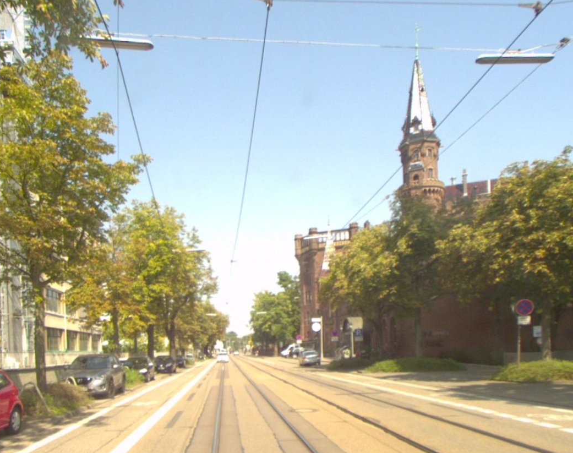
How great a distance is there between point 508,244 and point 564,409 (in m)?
8.47

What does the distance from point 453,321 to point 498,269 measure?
938 inches

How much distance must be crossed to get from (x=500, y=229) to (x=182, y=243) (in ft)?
71.1

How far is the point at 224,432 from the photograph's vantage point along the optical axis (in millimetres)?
9316

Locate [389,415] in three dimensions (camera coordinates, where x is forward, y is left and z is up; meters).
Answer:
(11.41, -2.42, -4.40)

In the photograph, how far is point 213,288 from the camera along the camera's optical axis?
5091 cm

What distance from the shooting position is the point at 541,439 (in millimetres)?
8311

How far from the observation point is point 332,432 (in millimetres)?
9186

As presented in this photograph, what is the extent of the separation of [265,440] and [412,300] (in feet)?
79.9

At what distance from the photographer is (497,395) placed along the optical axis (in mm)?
15857

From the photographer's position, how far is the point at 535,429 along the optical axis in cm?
922

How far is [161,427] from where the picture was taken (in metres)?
10.2

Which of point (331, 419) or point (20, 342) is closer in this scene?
point (331, 419)

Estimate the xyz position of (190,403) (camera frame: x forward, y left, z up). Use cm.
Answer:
(1482, 305, -548)

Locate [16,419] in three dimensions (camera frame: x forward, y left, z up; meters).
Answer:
(9.37, 5.66, -3.91)

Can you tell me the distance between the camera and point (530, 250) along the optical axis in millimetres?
18659

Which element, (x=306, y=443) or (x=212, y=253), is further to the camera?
(x=212, y=253)

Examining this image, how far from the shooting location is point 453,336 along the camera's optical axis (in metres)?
41.3

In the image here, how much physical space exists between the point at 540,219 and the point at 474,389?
857cm

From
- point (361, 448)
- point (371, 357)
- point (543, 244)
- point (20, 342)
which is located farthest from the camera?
point (371, 357)

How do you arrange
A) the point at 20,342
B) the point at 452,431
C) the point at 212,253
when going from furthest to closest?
the point at 212,253 → the point at 20,342 → the point at 452,431

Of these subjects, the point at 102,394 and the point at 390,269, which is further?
the point at 390,269

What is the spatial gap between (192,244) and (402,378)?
59.4ft
